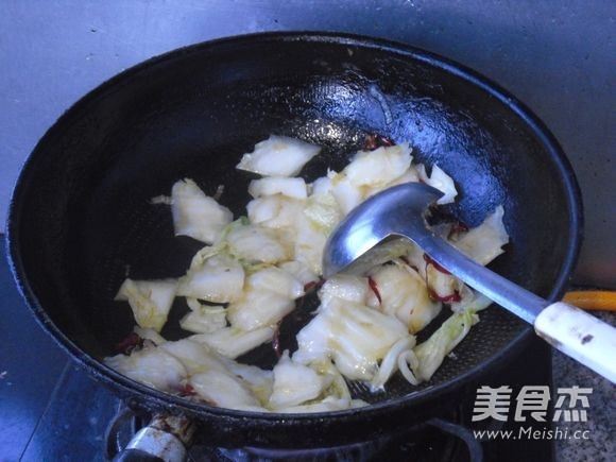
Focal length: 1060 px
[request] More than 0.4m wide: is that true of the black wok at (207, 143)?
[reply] No
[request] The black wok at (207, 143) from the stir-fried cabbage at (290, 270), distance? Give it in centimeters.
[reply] Close to 11.3cm.
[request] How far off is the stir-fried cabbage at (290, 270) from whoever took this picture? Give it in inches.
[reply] I'd estimate 24.4in.
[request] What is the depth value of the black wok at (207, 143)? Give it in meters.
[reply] I'd estimate 0.680m.
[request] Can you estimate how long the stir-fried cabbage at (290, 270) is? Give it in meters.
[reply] Estimated 0.238m.
